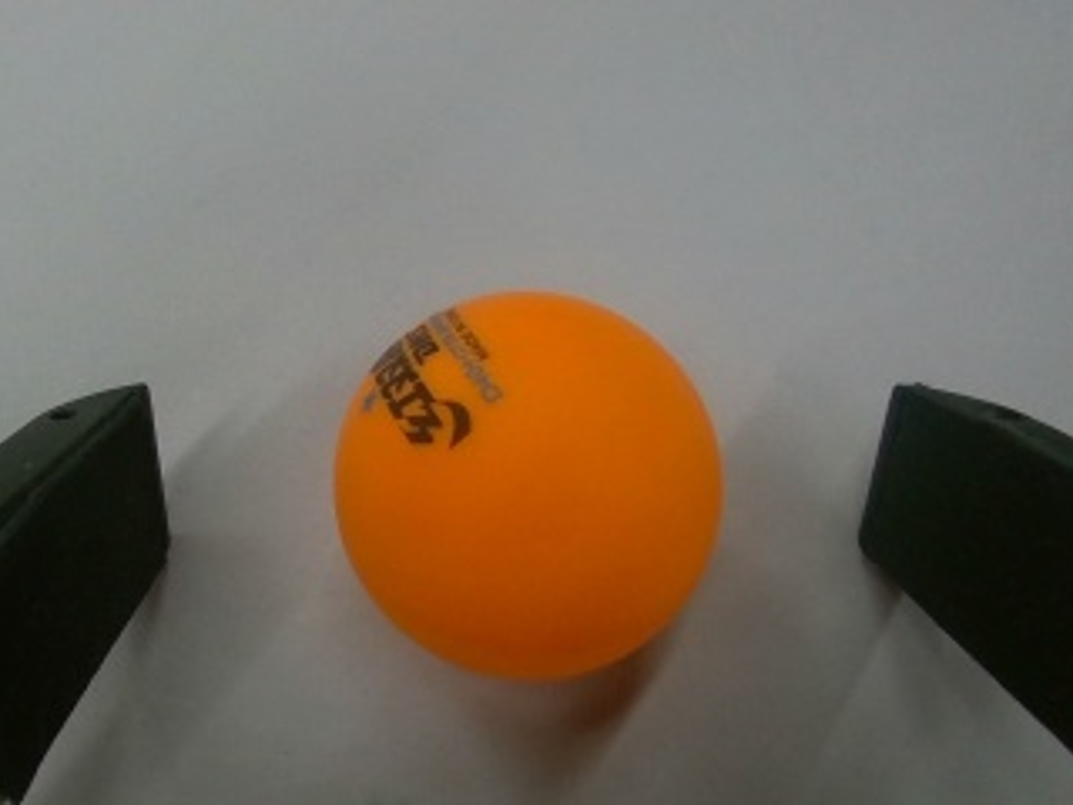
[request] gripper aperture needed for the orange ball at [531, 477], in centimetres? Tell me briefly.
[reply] From the image, the width of the orange ball at [531, 477] is estimated at 3.7 cm.
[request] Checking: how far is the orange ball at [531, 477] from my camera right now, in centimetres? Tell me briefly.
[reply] From the lens, the orange ball at [531, 477] is about 6.2 cm away.
